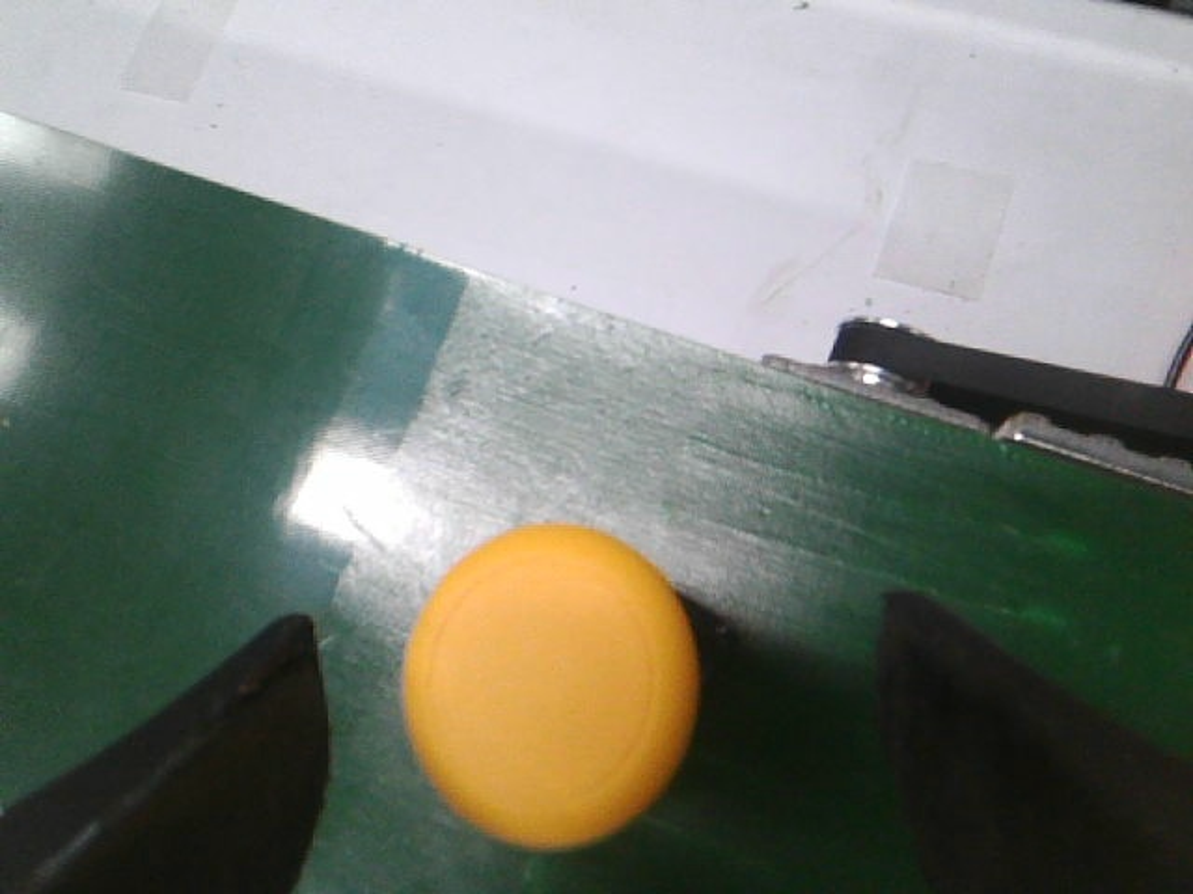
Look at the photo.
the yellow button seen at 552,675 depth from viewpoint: 12.3 cm
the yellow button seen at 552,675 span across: 4.0 cm
